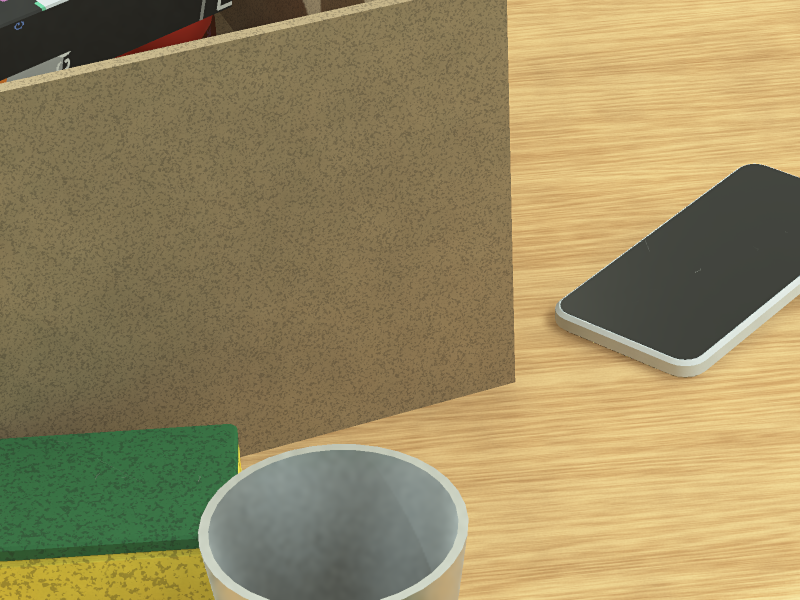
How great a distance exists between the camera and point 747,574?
2.817 ft

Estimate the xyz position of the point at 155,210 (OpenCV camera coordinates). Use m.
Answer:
(-0.083, -0.031, 0.858)

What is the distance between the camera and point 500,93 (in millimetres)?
887

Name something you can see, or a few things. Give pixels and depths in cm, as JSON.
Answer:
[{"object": "phone", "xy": [697, 277], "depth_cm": 99.8}]

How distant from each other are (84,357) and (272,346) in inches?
2.76

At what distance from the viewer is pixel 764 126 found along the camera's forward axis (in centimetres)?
111.1

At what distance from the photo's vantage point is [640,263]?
1.01 metres

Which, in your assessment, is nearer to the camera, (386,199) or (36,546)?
(36,546)

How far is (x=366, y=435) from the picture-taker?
93.4cm

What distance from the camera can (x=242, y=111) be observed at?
85.1 cm

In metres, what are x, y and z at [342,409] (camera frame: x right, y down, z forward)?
(-0.021, 0.041, 0.933)

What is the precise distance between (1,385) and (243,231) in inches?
3.90

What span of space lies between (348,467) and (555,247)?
0.27 m

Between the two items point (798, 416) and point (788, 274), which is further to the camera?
point (788, 274)

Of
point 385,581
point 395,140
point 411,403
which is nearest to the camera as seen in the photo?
point 385,581

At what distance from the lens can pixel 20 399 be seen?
876 millimetres

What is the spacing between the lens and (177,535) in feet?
2.71

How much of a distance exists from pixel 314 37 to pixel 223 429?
14.0 cm
